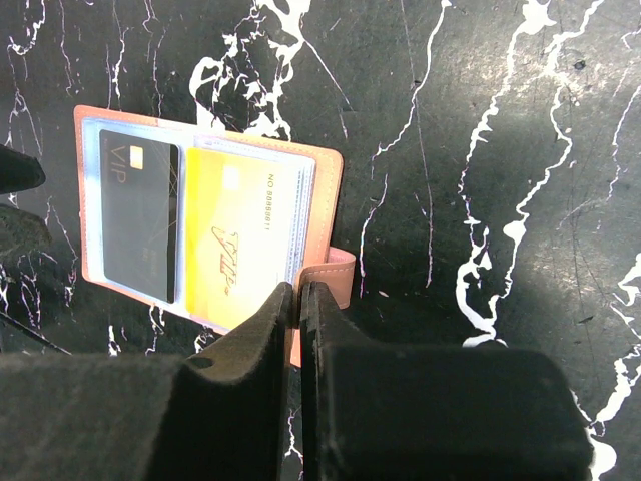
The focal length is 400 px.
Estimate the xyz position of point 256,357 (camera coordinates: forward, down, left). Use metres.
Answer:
(0.078, 0.022, 0.013)

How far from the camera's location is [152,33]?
18.8cm

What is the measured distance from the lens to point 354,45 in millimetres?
149

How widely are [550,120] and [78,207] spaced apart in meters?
0.254

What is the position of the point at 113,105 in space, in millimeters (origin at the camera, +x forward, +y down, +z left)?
(210, -74, 111)

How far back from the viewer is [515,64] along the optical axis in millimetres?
129

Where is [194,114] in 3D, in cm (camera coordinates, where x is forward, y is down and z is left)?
(18.8, -6.2, 6.1)

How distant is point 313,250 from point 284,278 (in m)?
0.018

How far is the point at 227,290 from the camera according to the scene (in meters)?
0.188

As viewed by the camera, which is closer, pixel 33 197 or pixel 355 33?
pixel 355 33

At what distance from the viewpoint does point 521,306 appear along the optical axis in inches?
5.74

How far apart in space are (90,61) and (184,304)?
0.140m

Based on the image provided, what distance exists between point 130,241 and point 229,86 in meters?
0.103

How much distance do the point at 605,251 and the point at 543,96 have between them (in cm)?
5.5

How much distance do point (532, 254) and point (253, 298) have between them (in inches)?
4.58

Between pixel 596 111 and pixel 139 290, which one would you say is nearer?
pixel 596 111

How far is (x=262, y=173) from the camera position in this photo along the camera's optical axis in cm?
17.2

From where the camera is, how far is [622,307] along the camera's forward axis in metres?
0.132

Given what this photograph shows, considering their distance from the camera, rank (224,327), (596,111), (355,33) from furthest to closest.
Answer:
(224,327) > (355,33) > (596,111)

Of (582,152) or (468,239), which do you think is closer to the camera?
(582,152)

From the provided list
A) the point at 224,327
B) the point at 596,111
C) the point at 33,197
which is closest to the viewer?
the point at 596,111

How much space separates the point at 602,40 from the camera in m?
0.118

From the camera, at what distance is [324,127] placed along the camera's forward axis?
16.2 cm
